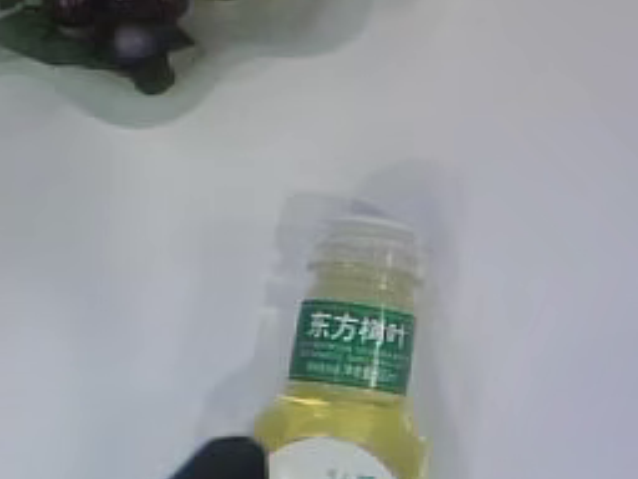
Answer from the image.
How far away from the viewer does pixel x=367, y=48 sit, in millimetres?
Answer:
Roughly 477 millimetres.
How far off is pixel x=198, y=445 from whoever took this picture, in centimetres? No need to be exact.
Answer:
I'd say 45 centimetres.
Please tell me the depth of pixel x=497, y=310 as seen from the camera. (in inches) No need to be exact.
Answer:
I'd estimate 18 inches.
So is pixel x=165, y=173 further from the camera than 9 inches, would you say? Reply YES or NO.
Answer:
YES
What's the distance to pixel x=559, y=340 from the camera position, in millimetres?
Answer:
I'd say 455 millimetres.
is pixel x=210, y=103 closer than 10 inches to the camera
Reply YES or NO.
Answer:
NO
